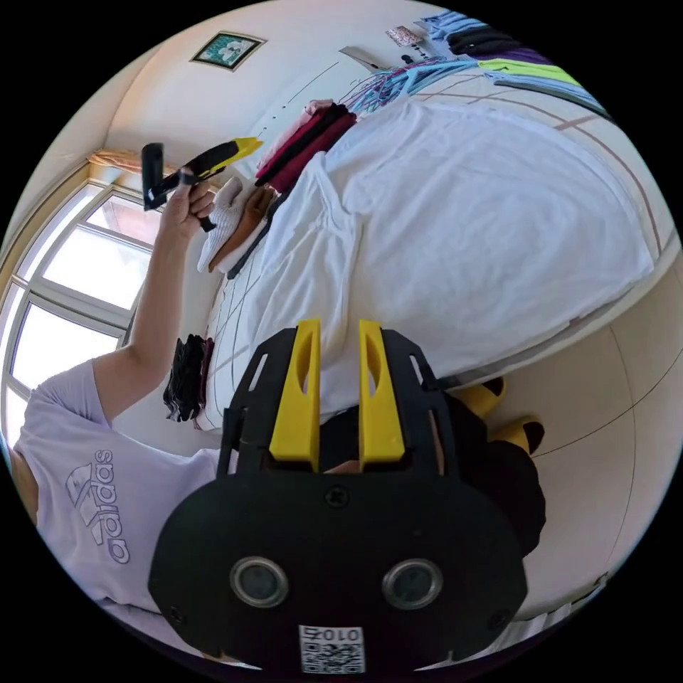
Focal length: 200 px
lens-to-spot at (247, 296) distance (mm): 513
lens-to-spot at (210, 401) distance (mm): 600
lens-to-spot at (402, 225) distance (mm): 169
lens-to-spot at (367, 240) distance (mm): 186
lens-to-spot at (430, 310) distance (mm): 160
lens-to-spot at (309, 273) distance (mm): 255
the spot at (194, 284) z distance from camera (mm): 1169
